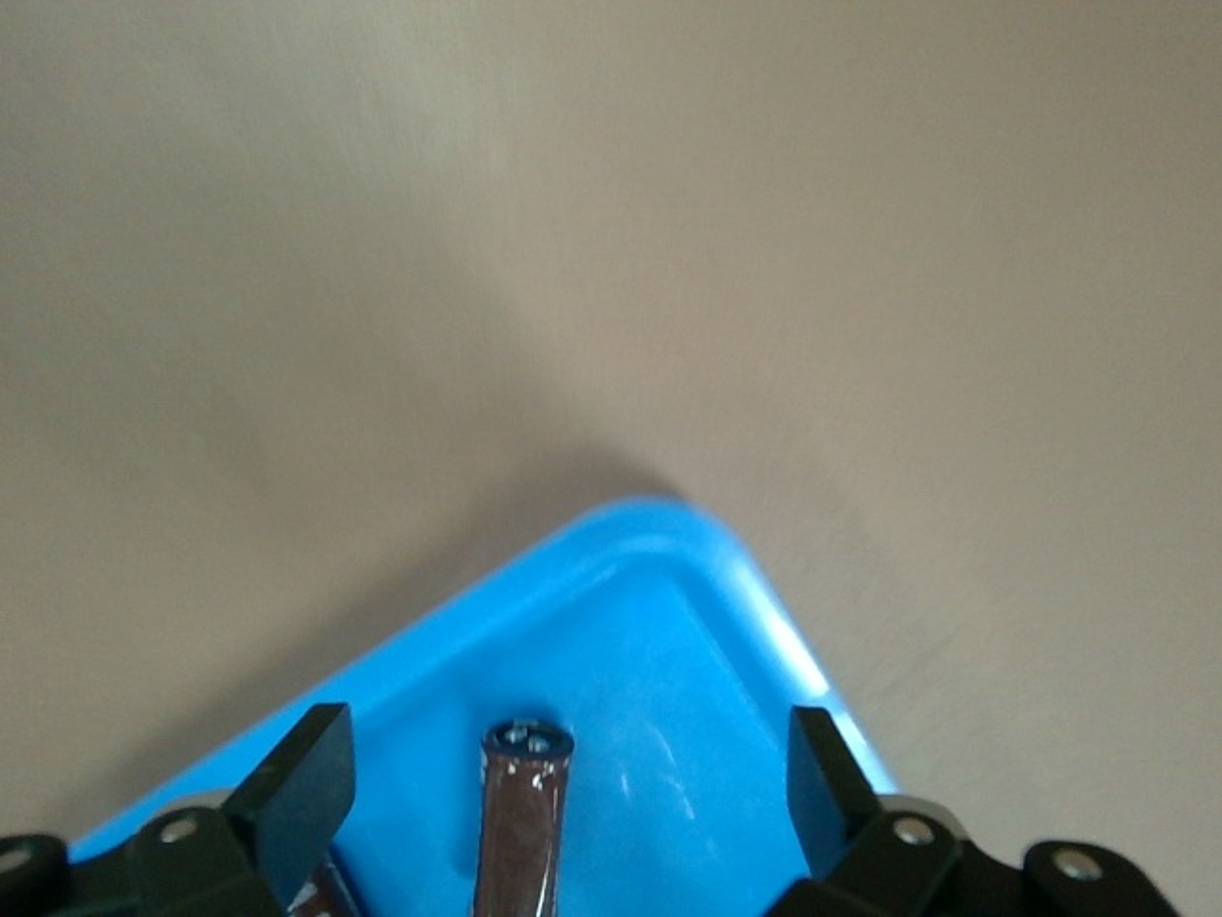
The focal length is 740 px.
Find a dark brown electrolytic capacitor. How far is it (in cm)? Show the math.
Pixel: (527, 753)
Edges: (483, 817), (559, 821)
Span in pixels = sqrt((559 - 483)**2 + (821 - 817)**2) = 76 px
Real span ~ 2.2 cm
Distance = focal length * real span / span in pixels = 740 * 2.2 / 76 = 21.4 cm
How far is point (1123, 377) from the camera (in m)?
0.244
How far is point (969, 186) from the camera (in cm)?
23.8
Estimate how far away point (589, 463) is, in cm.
23.9
